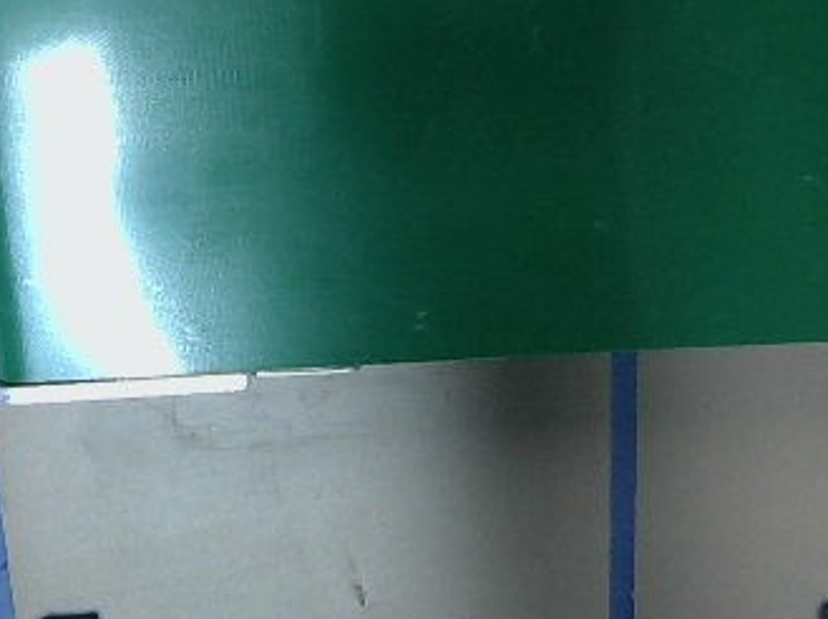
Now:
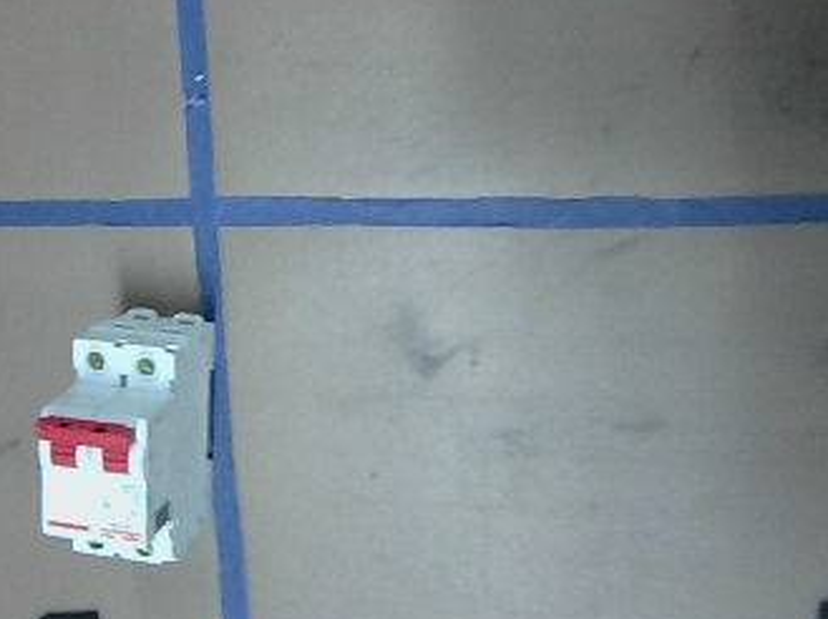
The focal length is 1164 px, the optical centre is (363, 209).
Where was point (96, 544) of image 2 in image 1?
out of view
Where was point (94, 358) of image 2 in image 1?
out of view
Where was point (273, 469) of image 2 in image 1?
out of view
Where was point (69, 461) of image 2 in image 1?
out of view
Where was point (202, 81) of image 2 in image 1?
out of view
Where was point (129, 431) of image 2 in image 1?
out of view
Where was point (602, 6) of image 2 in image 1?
out of view
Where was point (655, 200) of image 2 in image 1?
out of view
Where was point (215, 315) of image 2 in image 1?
out of view
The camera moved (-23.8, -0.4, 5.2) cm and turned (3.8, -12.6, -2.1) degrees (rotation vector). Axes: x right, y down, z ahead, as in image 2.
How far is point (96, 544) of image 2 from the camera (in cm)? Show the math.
In image 1: out of view, so can't triangulate
Depth by eye ~ 38.2 cm
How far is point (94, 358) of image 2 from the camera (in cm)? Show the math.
In image 1: out of view, so can't triangulate
Depth by eye ~ 39.4 cm
